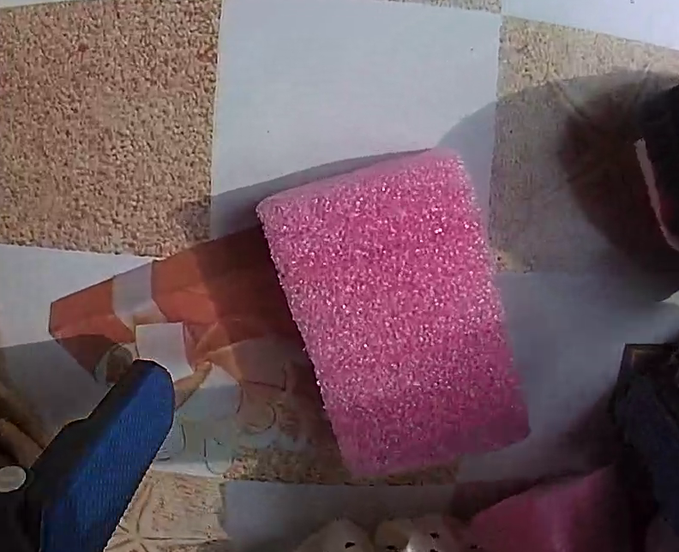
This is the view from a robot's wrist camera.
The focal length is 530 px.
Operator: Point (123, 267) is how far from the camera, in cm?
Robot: 14.0 cm.
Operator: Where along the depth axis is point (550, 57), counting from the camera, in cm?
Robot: 12.5 cm.
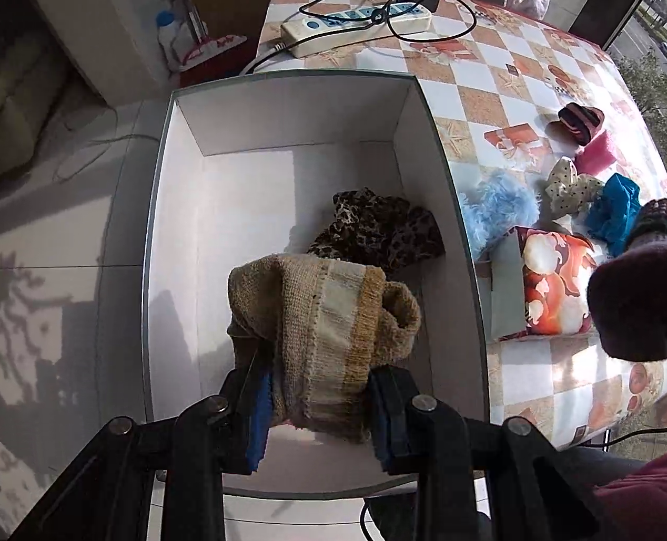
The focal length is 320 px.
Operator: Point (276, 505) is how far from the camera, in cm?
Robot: 70.1 cm.
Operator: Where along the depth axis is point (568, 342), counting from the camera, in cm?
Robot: 27.7 cm.
